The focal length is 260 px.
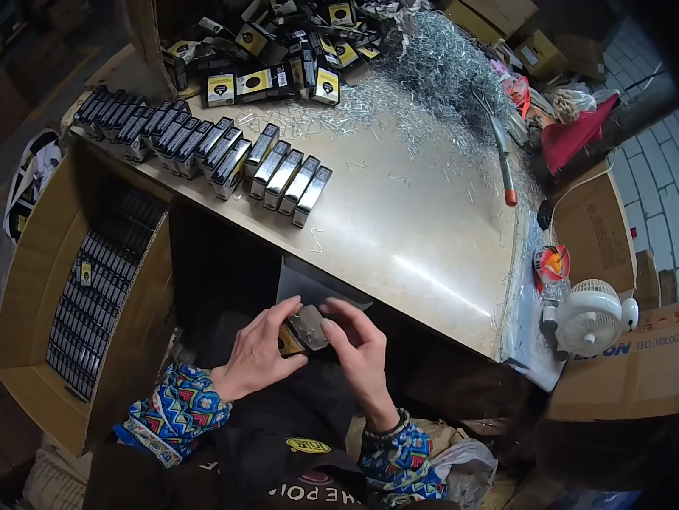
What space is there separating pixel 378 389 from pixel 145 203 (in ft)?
1.98

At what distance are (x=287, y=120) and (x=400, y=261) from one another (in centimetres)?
29.6

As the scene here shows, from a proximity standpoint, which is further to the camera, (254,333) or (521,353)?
(521,353)

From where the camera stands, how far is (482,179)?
0.51 metres

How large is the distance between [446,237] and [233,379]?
1.332 feet

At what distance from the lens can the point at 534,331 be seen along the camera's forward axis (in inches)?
19.27

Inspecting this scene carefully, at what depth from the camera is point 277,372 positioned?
0.974 ft

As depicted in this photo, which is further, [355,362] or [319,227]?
[319,227]

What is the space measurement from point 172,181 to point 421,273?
1.343ft

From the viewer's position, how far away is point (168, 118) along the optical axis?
273 mm

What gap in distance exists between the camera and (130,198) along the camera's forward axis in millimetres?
460

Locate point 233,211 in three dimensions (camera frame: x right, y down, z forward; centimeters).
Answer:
(-14.5, -6.1, 33.4)

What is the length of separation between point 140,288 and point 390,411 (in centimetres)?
41.9

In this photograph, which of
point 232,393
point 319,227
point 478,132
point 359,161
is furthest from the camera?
point 478,132

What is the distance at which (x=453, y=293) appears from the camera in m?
0.42

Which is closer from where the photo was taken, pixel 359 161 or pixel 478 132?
pixel 359 161

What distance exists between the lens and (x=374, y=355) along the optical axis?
0.960 ft

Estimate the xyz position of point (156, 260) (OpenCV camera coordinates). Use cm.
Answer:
(-30.7, 0.8, 36.2)

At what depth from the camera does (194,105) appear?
344 mm

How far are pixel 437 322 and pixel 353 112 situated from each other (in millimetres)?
400

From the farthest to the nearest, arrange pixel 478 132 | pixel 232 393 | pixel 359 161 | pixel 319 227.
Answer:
1. pixel 478 132
2. pixel 359 161
3. pixel 319 227
4. pixel 232 393

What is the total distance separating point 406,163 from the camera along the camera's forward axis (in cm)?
44.8

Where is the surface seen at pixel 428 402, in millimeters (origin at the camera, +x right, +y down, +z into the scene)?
(345, 544, 820)
